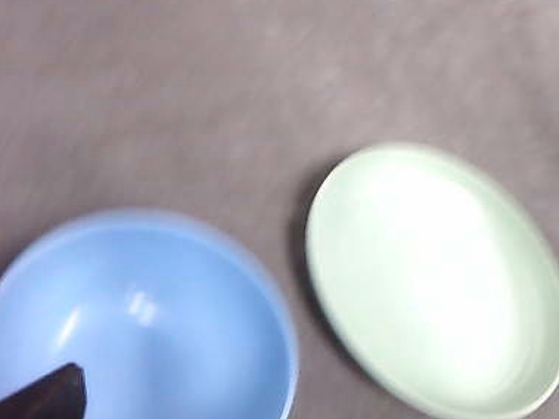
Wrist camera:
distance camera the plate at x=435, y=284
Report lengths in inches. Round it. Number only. 18
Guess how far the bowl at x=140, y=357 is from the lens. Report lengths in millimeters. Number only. 345
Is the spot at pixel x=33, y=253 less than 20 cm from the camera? No.
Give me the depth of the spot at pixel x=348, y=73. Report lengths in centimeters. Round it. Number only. 54
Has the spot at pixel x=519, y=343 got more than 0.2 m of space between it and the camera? Yes.
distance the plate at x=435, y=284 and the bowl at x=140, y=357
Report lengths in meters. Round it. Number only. 0.21
